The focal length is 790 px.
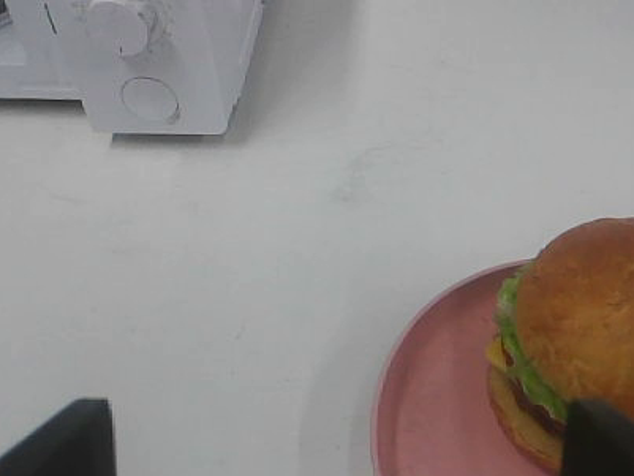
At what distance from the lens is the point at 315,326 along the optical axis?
17.37 inches

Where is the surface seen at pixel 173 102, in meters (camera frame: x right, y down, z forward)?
(-0.093, -0.088, 0.517)

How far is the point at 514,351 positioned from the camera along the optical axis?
1.128ft

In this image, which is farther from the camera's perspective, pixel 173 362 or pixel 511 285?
pixel 173 362

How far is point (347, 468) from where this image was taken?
383mm

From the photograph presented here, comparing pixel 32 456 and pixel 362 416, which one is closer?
pixel 32 456

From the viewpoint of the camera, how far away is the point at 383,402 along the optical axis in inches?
14.97

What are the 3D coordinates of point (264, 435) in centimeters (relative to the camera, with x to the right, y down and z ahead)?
(-2.6, 10.0, 39.8)

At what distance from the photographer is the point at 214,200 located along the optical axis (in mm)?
515

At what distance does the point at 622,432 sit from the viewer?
0.105 meters

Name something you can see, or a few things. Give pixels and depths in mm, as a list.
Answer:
- golden-brown bun burger (633, 334): 303 mm

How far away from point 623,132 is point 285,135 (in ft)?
0.761

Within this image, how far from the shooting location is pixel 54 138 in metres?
0.568

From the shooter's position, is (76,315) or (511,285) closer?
(511,285)

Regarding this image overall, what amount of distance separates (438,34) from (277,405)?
1.149 feet

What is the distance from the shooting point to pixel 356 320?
44.3cm

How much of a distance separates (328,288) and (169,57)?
0.173 m

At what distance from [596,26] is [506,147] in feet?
0.544
